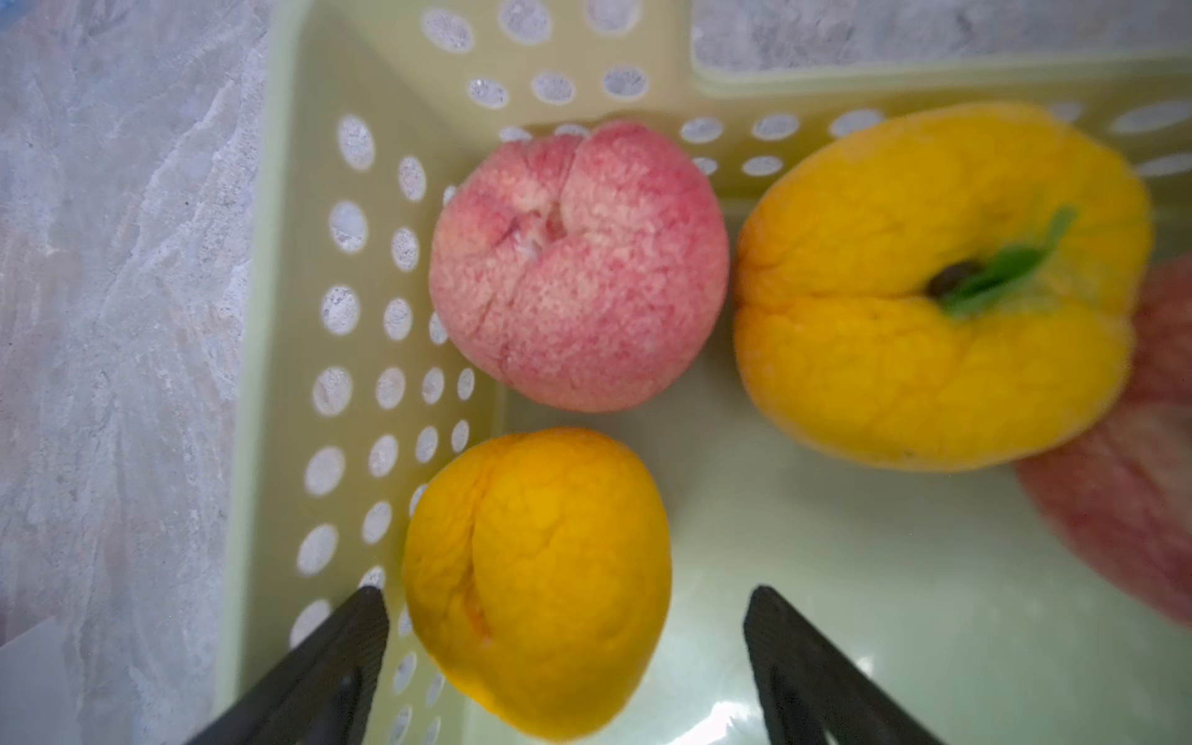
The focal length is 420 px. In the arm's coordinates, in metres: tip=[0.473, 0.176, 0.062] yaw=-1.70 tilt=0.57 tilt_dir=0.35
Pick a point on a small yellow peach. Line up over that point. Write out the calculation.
Small yellow peach: at (539, 581)
Going straight down, the gripper lands at: (572, 610)
Error right in the picture ≈ -0.003 m
Error up in the picture ≈ 0.011 m
Picture right, in the arm's axes = (cos(yaw), sin(yaw)) = (cos(-1.70), sin(-1.70)) = (-0.129, -0.992)
Picture up, in the arm's axes = (-sin(yaw), cos(yaw)) = (0.992, -0.129)
Move = error right · picture right + error up · picture up = -0.003 · (-0.129, -0.992) + 0.011 · (0.992, -0.129) = (0.011, 0.002) m
Target = tip + move = (0.473, 0.176) + (0.011, 0.002) = (0.484, 0.178) m
Length of the move = √(0.011² + 0.002²) = 0.011 m
Lined up to begin with (within 0.02 m)? 0.011 < 0.02, so yes
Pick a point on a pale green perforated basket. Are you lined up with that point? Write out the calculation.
Pale green perforated basket: at (361, 270)
Going straight down, the gripper lands at: (572, 610)
Error right in the picture ≈ -0.039 m
Error up in the picture ≈ 0.070 m
Picture right, in the arm's axes = (cos(yaw), sin(yaw)) = (cos(-1.70), sin(-1.70)) = (-0.129, -0.992)
Picture up, in the arm's axes = (-sin(yaw), cos(yaw)) = (0.992, -0.129)
Move = error right · picture right + error up · picture up = -0.039 · (-0.129, -0.992) + 0.070 · (0.992, -0.129) = (0.074, 0.030) m
Target = tip + move = (0.473, 0.176) + (0.074, 0.030) = (0.547, 0.206) m
Length of the move = √(0.074² + 0.030²) = 0.080 m
Lined up (within 0.02 m)? 0.080 ≥ 0.02, so no
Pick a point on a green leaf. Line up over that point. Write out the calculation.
Green leaf: at (1004, 272)
Going straight down, the gripper lands at: (572, 610)
Error right in the picture ≈ 0.072 m
Error up in the picture ≈ 0.064 m
Picture right, in the arm's axes = (cos(yaw), sin(yaw)) = (cos(-1.70), sin(-1.70)) = (-0.129, -0.992)
Picture up, in the arm's axes = (-sin(yaw), cos(yaw)) = (0.992, -0.129)
Move = error right · picture right + error up · picture up = 0.072 · (-0.129, -0.992) + 0.064 · (0.992, -0.129) = (0.054, -0.080) m
Target = tip + move = (0.473, 0.176) + (0.054, -0.080) = (0.527, 0.096) m
Length of the move = √(0.054² + (-0.080)²) = 0.097 m
Lined up to begin with (within 0.02 m)? 0.097 ≥ 0.02, so no
